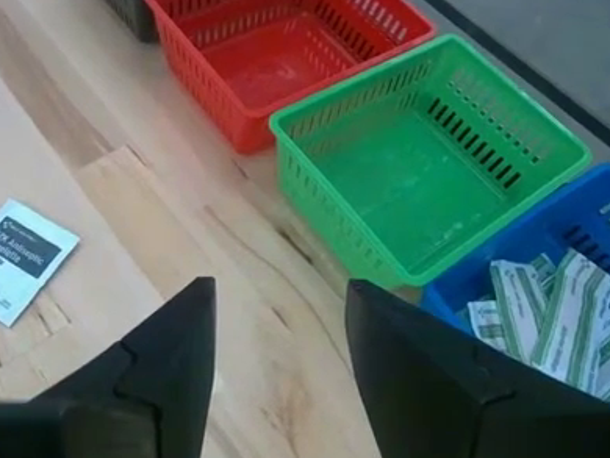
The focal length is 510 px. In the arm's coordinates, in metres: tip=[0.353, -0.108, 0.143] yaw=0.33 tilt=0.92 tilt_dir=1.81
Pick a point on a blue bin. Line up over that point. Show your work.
Blue bin: at (609, 264)
Spot straight below the gripper: (214, 422)
Gap right in the image: about 0.229 m
Gap up in the image: about 0.090 m
Image right, in the arm's axes = (cos(yaw), sin(yaw)) = (cos(0.33), sin(0.33)) = (0.946, 0.324)
Image up, in the arm's axes = (-sin(yaw), cos(yaw)) = (-0.324, 0.946)
Move = gap right * image right + gap up * image up = 0.229 * (0.946, 0.324) + 0.090 * (-0.324, 0.946) = (0.187, 0.159) m
Goal = tip + move = (0.353, -0.108) + (0.187, 0.159) = (0.540, 0.051) m
Length of the move = sqrt(0.187^2 + 0.159^2) = 0.245 m
Already lined up (within 0.02 m)? 0.245 >= 0.02, so no
